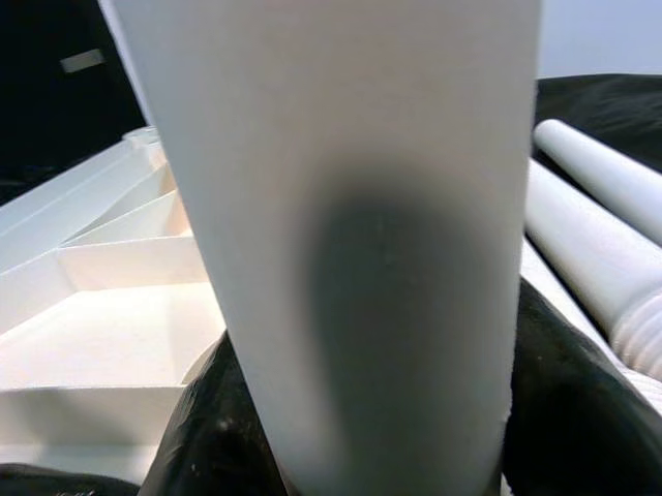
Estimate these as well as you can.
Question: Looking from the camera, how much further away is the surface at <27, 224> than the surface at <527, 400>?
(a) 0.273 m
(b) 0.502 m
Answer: a

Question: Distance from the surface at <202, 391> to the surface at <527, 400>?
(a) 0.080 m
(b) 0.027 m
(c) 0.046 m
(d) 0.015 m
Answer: c

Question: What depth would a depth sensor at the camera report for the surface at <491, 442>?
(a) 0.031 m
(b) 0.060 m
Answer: b

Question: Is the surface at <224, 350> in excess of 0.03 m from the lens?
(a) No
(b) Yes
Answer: b

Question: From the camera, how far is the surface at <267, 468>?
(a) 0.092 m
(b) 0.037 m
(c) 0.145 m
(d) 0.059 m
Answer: d

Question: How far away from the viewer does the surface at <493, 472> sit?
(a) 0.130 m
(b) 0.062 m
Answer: b

